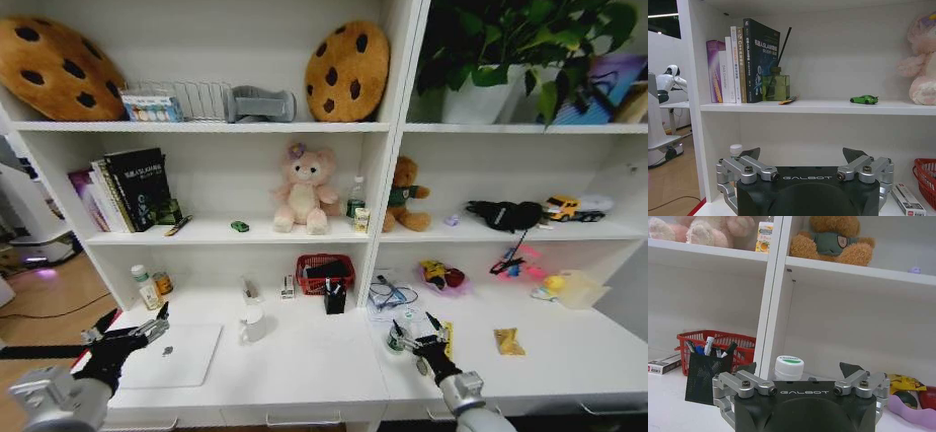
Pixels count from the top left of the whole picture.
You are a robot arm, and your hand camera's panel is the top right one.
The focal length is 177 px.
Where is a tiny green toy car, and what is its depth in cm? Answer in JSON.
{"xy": [864, 99], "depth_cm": 50.4}
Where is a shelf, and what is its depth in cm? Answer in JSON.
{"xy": [828, 107], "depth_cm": 47.5}
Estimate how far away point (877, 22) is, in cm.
62.1
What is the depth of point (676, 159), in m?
2.623
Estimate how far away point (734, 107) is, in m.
0.528
